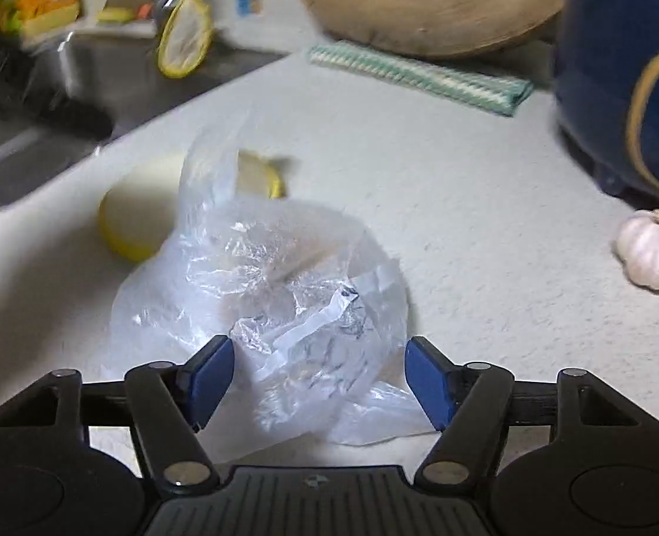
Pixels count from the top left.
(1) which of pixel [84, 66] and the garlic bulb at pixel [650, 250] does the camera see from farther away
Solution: pixel [84, 66]
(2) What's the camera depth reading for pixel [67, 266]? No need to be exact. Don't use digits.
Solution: twenty-three centimetres
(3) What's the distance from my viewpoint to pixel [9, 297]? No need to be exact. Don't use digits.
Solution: twenty-one centimetres
